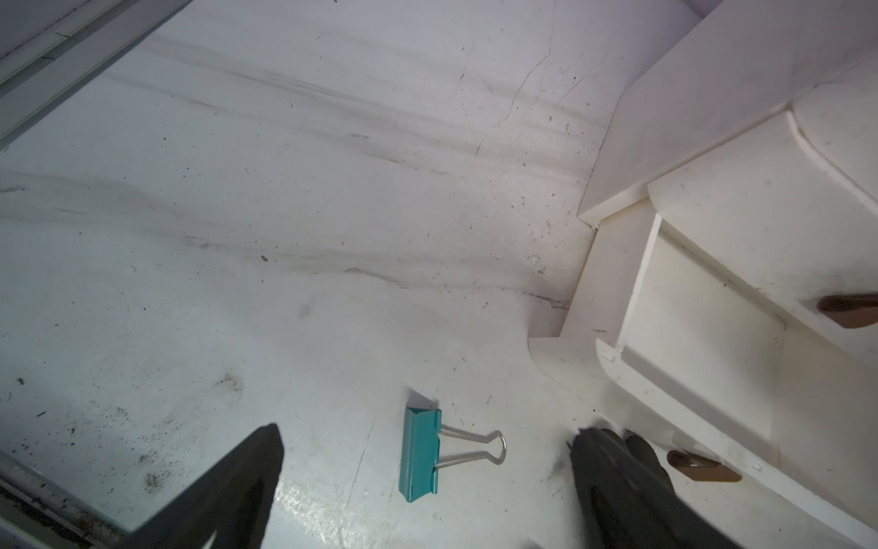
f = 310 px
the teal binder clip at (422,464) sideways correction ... Left by 0.7 cm
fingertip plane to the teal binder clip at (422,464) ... 6.8 cm
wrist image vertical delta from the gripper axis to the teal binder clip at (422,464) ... Down by 11.6 cm
